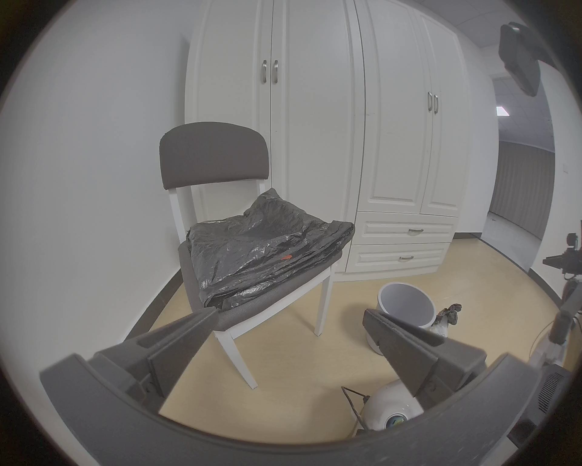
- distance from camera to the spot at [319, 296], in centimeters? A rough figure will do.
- Approximately 82 centimeters
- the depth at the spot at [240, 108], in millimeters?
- Approximately 520 millimeters
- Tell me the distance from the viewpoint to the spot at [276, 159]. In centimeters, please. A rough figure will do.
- Approximately 62 centimeters
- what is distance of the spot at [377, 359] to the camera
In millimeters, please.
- Approximately 471 millimeters
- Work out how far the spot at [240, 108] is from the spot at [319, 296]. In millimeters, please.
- Approximately 980 millimeters
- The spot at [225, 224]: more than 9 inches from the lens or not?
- Yes
